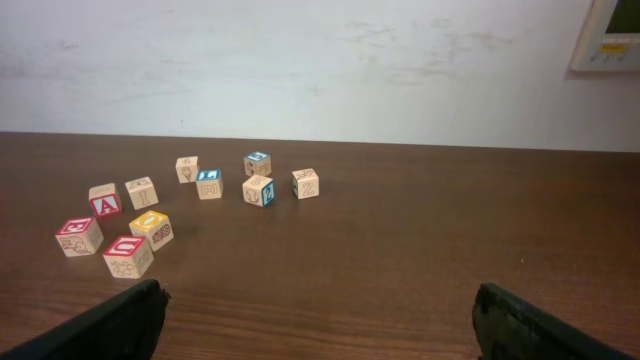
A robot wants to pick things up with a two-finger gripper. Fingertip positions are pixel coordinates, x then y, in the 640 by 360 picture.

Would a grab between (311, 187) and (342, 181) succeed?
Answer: No

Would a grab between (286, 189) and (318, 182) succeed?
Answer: Yes

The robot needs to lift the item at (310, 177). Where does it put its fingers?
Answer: [[284, 187], [327, 189]]

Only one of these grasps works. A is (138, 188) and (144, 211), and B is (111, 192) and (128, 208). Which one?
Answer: A

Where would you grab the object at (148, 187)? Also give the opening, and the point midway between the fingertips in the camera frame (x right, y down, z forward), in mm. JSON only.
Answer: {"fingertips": [[138, 211], [160, 188]], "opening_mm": 58, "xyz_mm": [-229, 28, 444]}

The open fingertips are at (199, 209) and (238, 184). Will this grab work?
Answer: No

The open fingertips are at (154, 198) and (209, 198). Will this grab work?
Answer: No

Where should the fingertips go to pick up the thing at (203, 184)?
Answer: [[192, 203], [228, 178]]

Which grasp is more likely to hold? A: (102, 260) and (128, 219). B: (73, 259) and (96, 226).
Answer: B

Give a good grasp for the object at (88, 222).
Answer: [[57, 245], [108, 239]]

